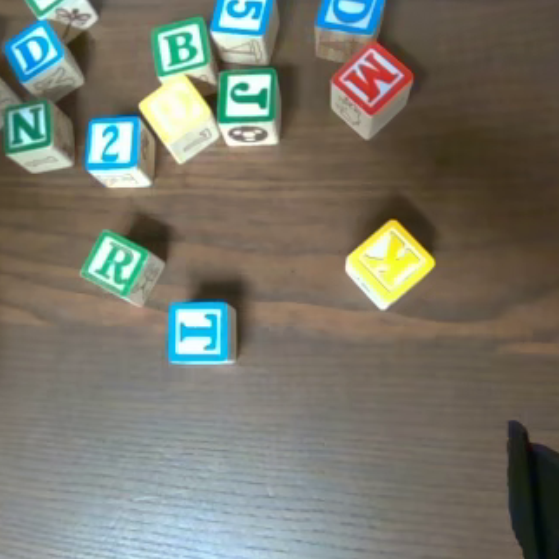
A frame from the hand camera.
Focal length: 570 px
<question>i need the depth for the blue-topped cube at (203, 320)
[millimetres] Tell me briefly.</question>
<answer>It's roughly 282 mm from the lens.</answer>
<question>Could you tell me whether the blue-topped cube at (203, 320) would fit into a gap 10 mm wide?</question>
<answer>No</answer>
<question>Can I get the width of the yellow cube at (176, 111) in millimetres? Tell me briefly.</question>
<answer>It's about 30 mm across.</answer>
